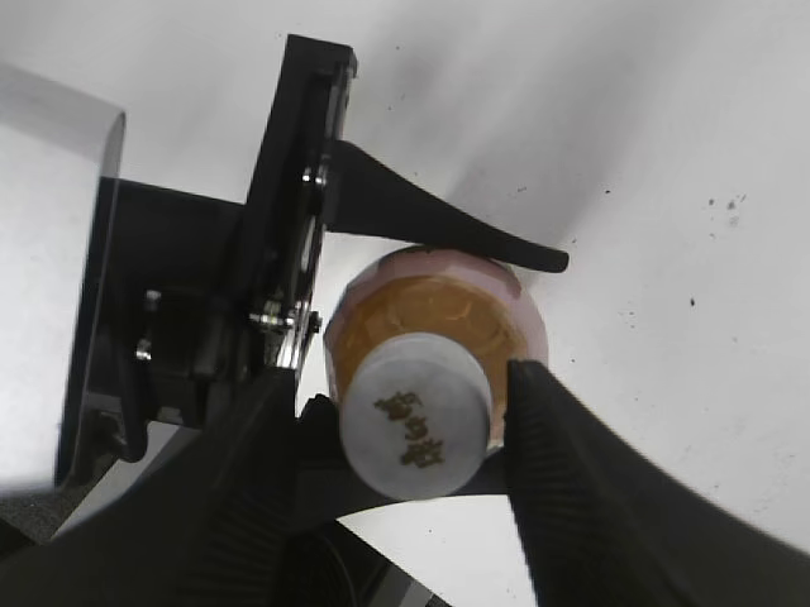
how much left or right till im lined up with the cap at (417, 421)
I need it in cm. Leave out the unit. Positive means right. +0.2
